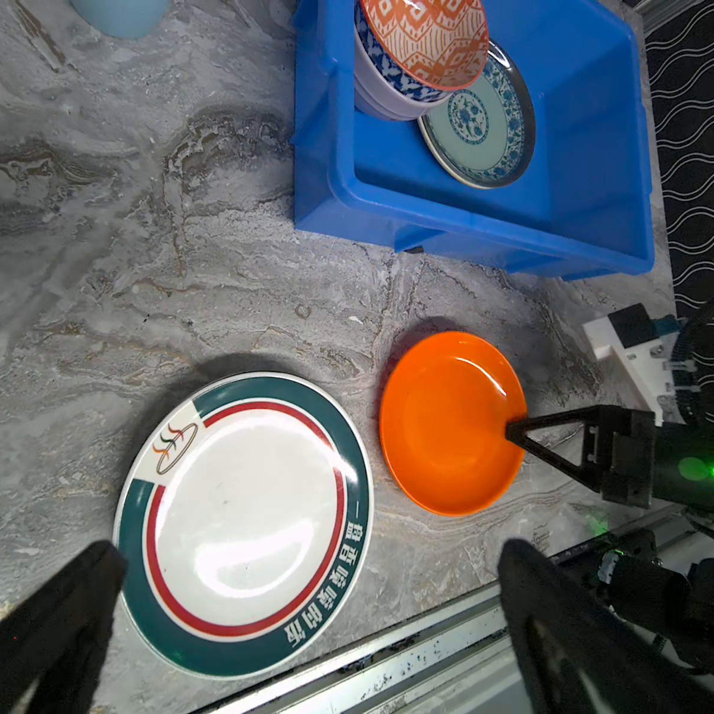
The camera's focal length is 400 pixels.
Of the green-rimmed white plate seen at 244,516 and the orange plate seen at 454,395, which is nearer to your fingertips? -> The green-rimmed white plate
What lateral offset separates the orange-patterned bowl seen at 430,33 from the gripper's fingertips (centimetres)? -> Right 10.5 cm
How far in front of the end effector tip, along its axis, is the orange-patterned bowl seen at 430,33 (centimetres)? -> Roughly 34.4 cm
In the tool frame, what's the up-or-down component of the offset to the orange-patterned bowl seen at 430,33 from the tool axis (centimetres)? -> Up 14.8 cm
